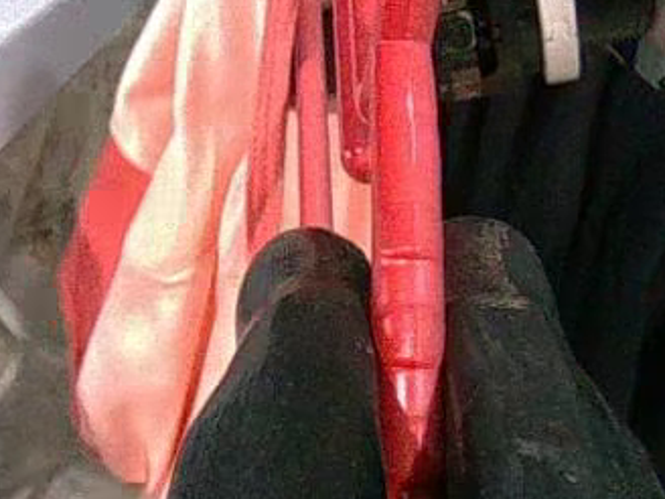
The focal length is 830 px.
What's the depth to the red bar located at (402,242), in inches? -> 3 in.
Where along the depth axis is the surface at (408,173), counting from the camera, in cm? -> 8 cm.
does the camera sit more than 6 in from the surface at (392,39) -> Nope.
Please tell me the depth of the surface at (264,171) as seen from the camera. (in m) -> 0.14 m.
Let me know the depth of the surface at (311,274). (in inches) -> 3 in.
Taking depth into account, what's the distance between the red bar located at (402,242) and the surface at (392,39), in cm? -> 2 cm.
